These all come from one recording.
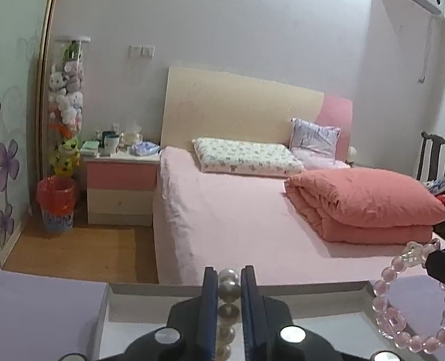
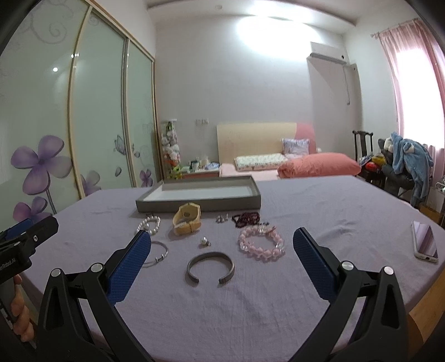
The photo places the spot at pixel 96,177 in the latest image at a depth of 1.1 meters.
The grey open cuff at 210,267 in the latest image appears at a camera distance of 0.2 meters.
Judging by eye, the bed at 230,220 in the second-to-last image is 1.2 meters from the camera.
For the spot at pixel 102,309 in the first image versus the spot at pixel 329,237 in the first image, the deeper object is the spot at pixel 329,237 in the first image.
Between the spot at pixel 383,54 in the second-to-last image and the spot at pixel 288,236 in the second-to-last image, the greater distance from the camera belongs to the spot at pixel 383,54 in the second-to-last image.
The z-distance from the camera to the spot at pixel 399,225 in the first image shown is 1.2 meters.
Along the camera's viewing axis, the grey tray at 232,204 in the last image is 0.4 meters out.
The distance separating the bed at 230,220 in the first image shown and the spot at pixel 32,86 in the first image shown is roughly 1.5 meters.
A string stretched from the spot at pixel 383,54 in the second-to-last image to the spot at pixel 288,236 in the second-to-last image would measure 2.1 meters.
